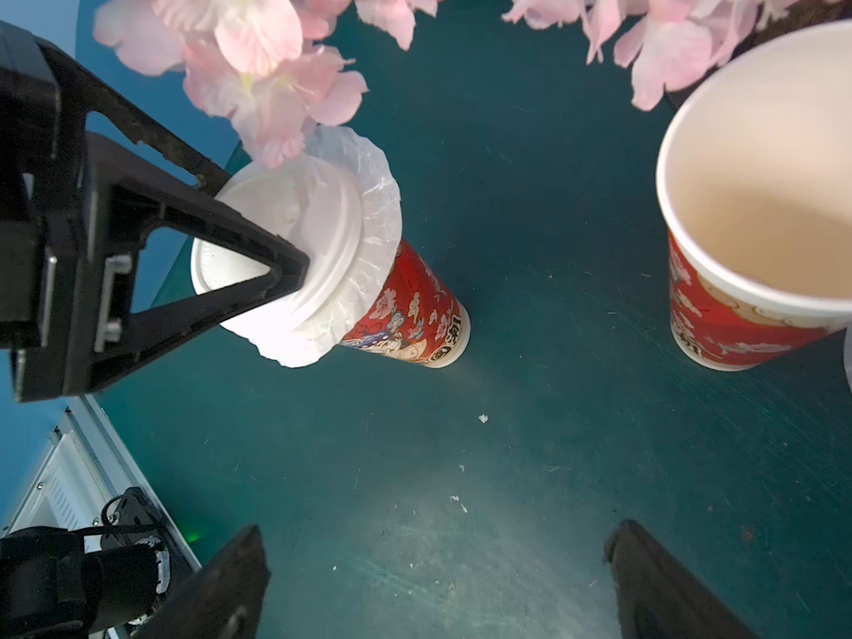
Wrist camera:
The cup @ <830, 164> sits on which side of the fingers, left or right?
right

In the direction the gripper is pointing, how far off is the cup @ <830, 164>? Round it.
3 inches

